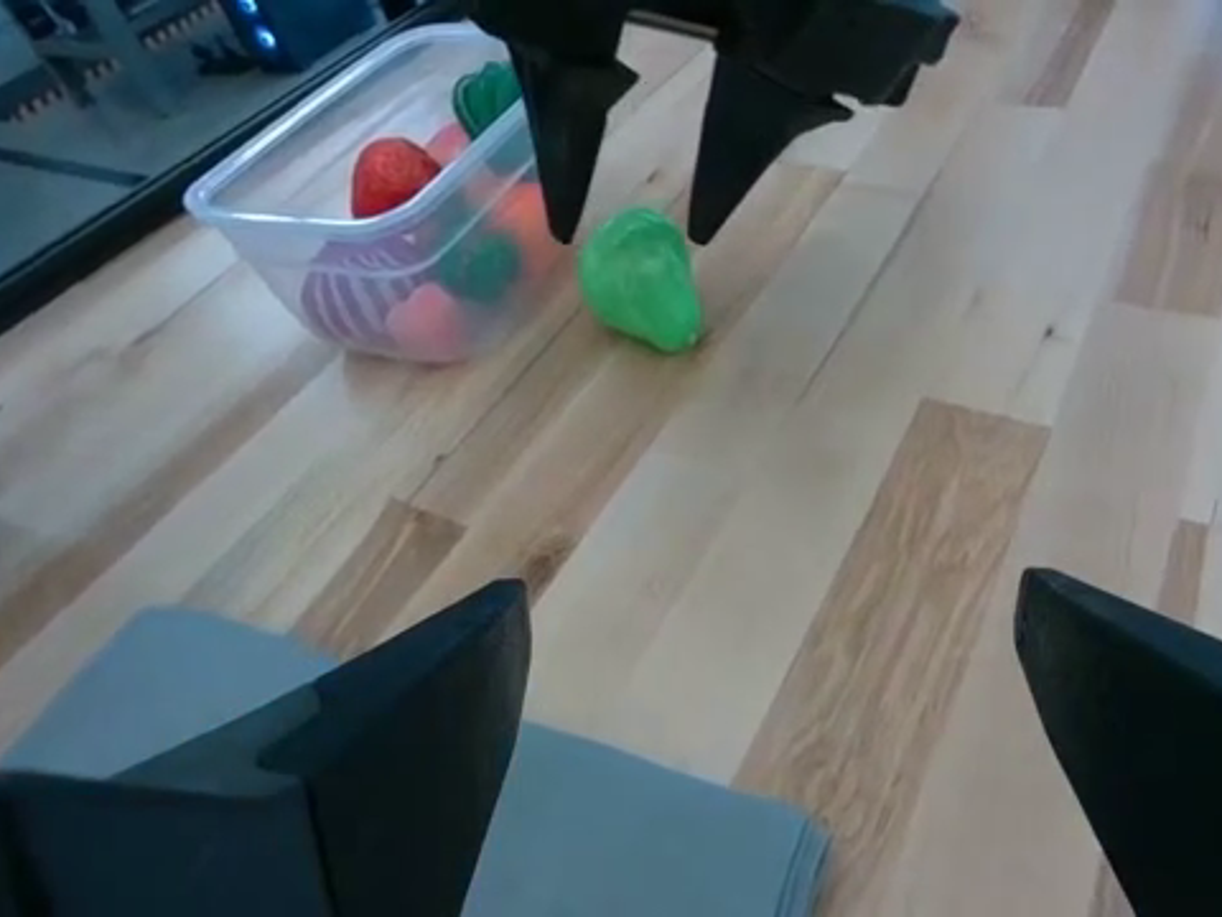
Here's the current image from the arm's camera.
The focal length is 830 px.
1. For a 0.1 meters opening, is the bright green toy fruit at column 637, row 278 narrow enough?
yes
